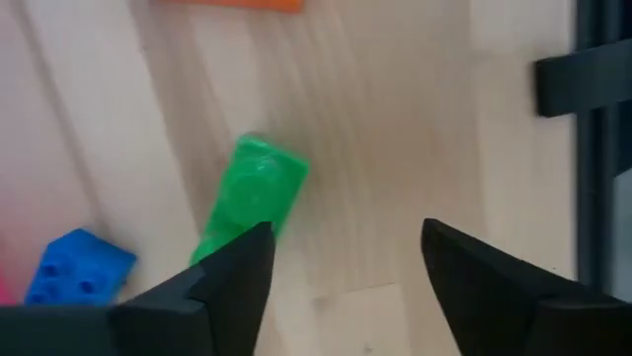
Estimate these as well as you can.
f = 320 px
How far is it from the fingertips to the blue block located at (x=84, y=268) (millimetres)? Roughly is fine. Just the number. 118
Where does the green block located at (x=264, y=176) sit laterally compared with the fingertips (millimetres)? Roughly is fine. left: 31
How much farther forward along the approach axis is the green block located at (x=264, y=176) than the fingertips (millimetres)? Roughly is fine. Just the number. 17
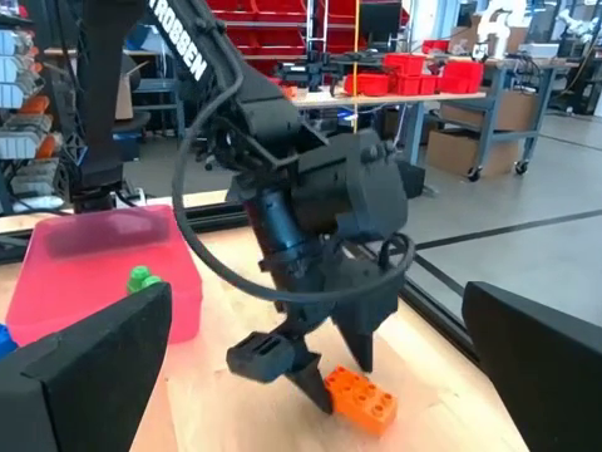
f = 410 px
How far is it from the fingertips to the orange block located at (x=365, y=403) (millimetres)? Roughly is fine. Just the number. 275
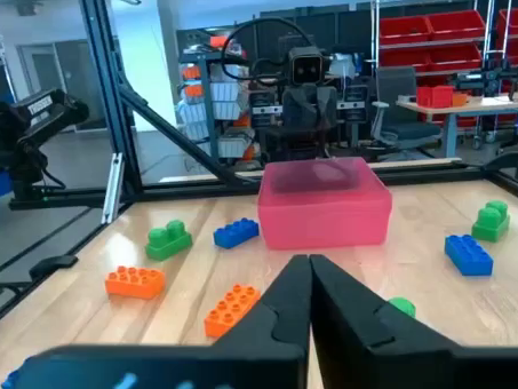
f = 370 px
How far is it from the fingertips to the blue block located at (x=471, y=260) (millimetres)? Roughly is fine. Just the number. 375
